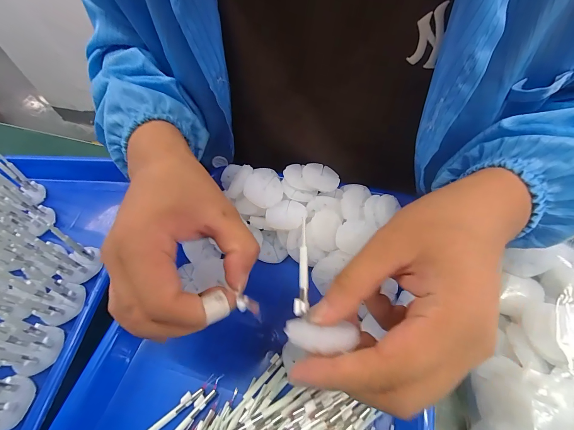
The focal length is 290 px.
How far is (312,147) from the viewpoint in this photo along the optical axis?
28.6cm

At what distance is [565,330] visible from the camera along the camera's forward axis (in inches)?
7.62

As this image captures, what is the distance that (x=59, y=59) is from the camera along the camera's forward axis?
1.335 metres

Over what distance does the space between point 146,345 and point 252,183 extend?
171mm

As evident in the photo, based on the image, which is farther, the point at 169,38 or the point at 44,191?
the point at 44,191

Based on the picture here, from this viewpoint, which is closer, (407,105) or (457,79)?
(457,79)

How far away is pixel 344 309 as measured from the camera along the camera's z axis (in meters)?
0.153

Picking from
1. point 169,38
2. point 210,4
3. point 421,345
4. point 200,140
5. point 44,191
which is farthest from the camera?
point 44,191

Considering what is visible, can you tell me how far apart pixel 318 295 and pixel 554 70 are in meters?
0.234

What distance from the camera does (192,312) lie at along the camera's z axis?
160mm

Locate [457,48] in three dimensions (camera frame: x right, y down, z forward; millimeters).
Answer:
(100, -98, 167)

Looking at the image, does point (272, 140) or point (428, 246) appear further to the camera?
point (272, 140)

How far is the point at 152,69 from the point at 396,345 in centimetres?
29.7

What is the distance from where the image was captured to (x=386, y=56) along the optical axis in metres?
0.206

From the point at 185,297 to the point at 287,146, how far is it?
7.16 inches

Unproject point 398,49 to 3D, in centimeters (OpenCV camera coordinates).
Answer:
(7.8, -11.6, 20.0)

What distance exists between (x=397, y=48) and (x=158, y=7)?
7.17 inches

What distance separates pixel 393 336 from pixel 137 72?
0.975 ft

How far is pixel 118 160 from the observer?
0.867 feet

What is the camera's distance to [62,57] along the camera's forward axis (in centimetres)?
134.8

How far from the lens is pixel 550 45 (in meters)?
0.182

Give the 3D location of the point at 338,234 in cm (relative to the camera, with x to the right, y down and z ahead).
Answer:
(4.6, 1.8, 25.8)

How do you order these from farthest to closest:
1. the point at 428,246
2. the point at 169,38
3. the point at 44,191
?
the point at 44,191 > the point at 169,38 > the point at 428,246
